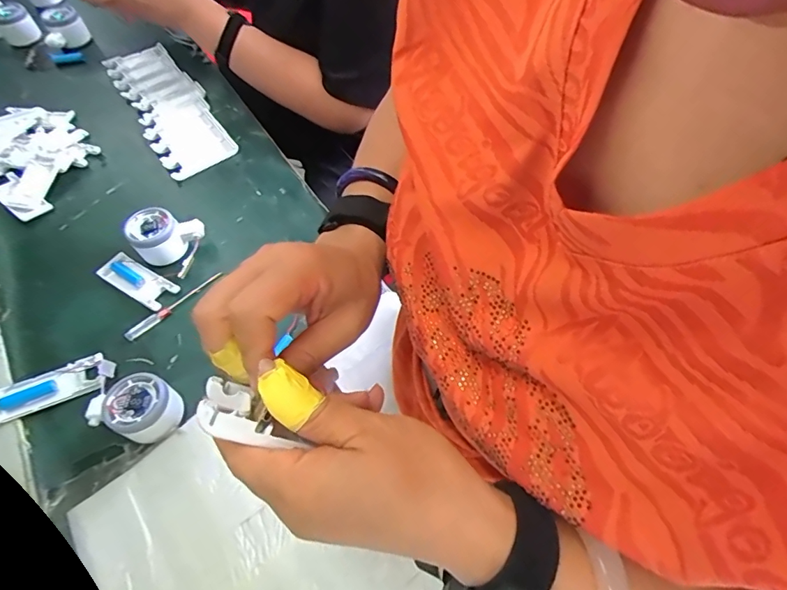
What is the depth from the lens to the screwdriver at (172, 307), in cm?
56.0
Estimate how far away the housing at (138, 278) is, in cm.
57.0
